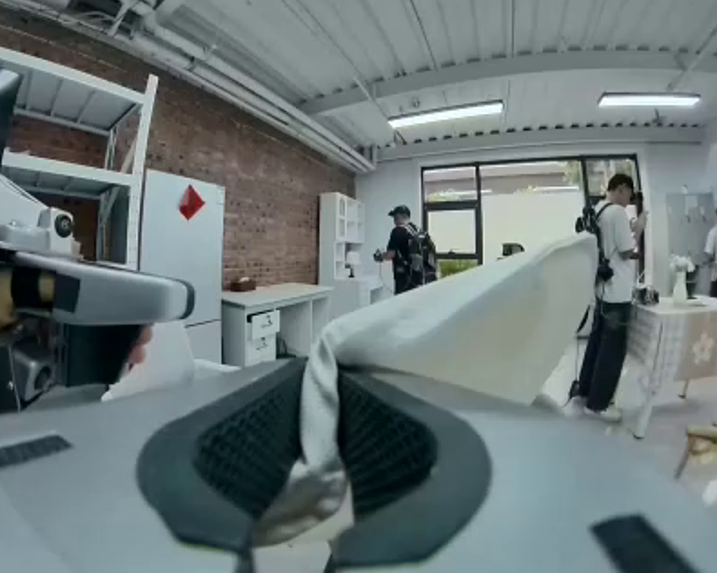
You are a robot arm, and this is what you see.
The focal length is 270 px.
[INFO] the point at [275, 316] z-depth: 81.9 in
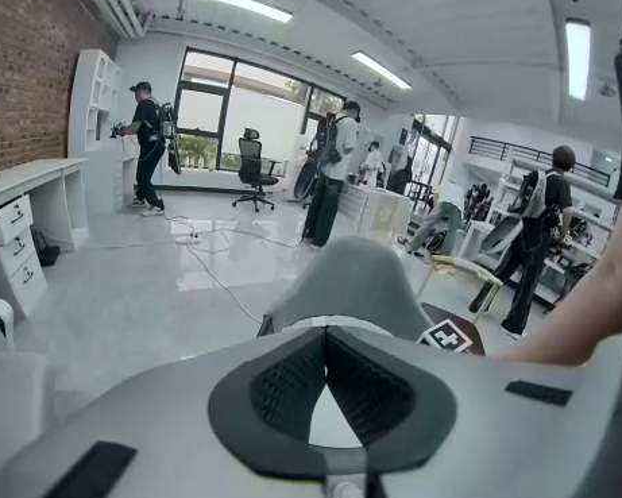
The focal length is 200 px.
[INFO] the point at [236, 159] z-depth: 139.5 in
